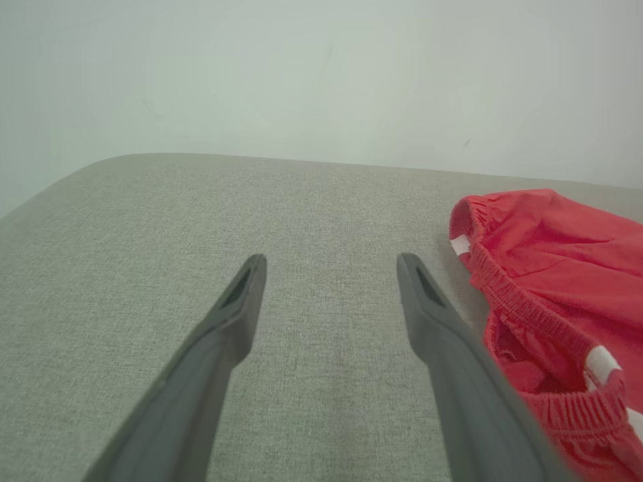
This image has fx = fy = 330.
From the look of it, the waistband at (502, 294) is 0.193 meters from the camera.
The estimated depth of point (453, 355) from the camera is 0.072 meters.
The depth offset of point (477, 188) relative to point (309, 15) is -0.123 meters.
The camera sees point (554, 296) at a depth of 0.206 meters.
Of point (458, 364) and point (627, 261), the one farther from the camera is point (627, 261).
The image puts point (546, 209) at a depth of 0.262 meters.
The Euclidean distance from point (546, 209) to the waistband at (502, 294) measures 0.117 meters.
